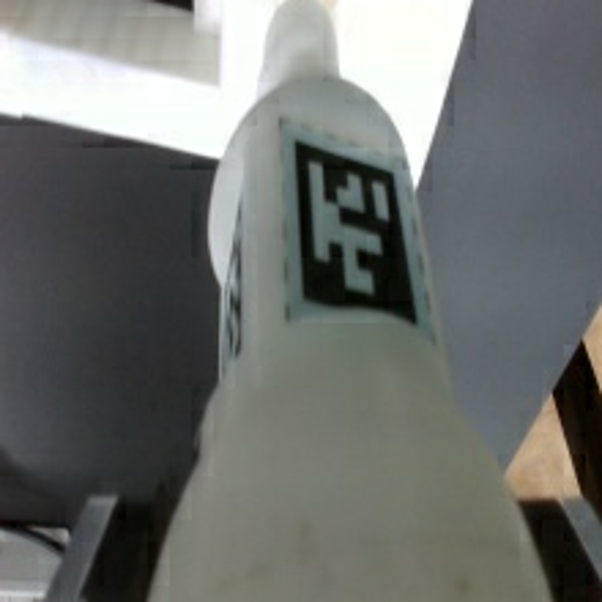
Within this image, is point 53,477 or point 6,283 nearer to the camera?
point 6,283

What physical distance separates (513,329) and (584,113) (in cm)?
9.9

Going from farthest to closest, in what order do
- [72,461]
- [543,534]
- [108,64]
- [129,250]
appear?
1. [72,461]
2. [129,250]
3. [108,64]
4. [543,534]

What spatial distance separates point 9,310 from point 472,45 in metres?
0.278

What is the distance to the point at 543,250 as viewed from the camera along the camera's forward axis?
266 millimetres

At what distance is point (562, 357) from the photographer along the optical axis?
31.3cm

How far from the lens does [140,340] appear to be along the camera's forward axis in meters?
0.286

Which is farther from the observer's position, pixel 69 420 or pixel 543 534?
pixel 69 420

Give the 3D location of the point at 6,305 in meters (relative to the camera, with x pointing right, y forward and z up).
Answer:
(-0.180, 0.267, -0.001)

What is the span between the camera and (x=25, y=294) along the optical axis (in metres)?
0.264

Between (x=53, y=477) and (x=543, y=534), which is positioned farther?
(x=53, y=477)

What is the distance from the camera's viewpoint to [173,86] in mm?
177

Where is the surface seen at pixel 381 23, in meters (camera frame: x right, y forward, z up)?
(0.031, 0.167, 0.061)

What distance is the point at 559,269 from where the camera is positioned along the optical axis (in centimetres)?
27.5

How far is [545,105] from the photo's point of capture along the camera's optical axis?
0.730ft

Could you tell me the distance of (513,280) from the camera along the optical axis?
0.277m

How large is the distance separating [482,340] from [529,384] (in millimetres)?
55

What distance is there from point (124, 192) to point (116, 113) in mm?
57

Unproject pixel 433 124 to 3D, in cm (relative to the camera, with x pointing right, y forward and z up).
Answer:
(5.7, 18.6, 4.3)

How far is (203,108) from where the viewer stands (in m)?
0.181

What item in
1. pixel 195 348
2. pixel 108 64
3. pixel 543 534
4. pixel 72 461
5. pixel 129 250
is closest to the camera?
pixel 543 534

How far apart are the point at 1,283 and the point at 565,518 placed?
0.949 feet
